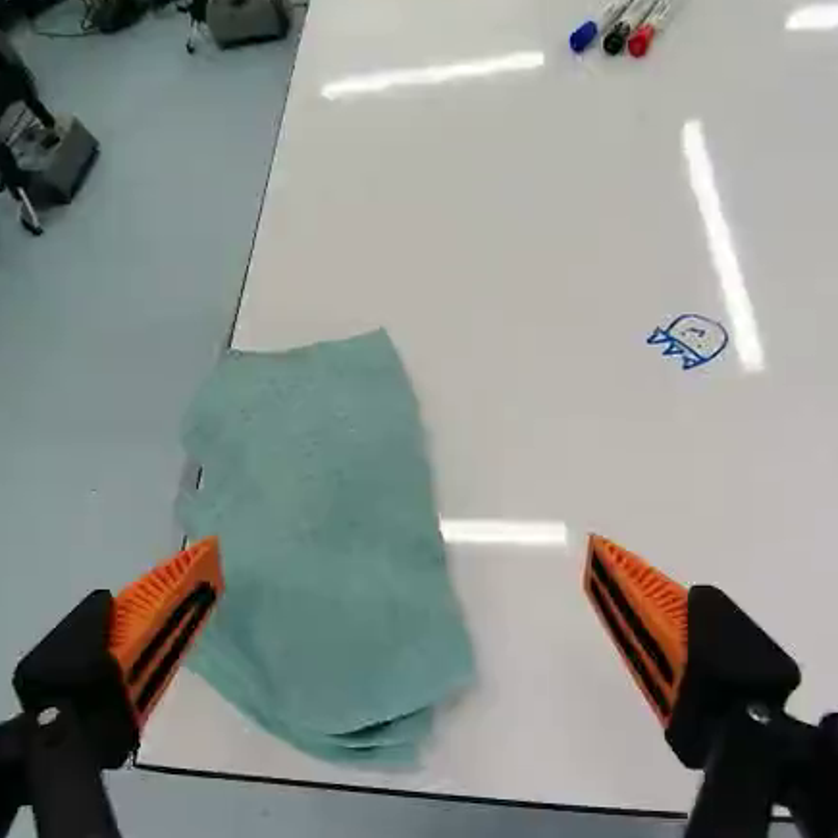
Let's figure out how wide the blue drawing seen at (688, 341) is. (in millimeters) around 36 millimeters
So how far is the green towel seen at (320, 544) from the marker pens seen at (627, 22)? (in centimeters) around 55.1 centimeters
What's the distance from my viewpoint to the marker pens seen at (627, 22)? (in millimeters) around 426 millimeters
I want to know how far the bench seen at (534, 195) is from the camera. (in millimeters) around 373 millimeters
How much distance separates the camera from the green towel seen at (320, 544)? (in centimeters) around 24.9 centimeters
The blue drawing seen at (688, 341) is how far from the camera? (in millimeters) around 294 millimeters
